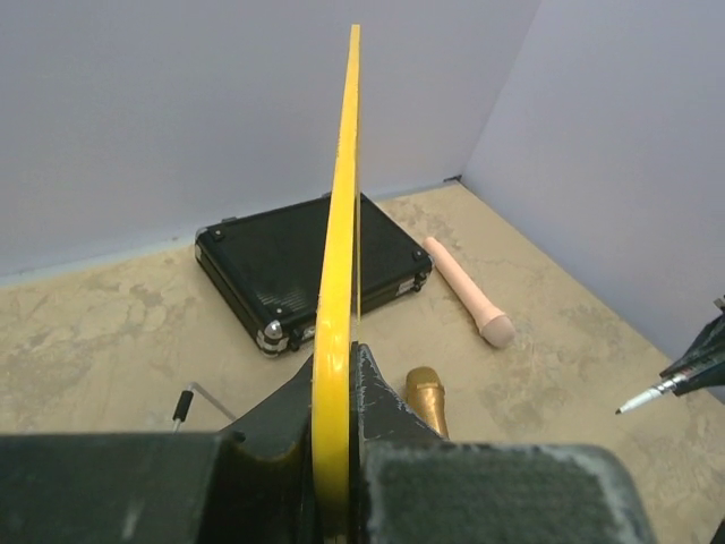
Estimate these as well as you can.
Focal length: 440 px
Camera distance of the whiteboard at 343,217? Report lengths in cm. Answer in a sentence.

The whiteboard at 343,217 lies at roughly 10.8 cm from the camera.

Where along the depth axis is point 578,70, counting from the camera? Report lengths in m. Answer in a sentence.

Point 578,70 has a depth from the camera of 0.799 m.

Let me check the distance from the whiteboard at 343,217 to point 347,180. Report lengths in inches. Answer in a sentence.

The distance separating the whiteboard at 343,217 and point 347,180 is roughly 0.7 in.

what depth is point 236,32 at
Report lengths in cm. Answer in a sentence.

The distance from the camera to point 236,32 is 52.1 cm.

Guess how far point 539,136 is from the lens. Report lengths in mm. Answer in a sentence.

The distance from the camera to point 539,136 is 888 mm.

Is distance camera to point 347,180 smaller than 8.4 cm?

no

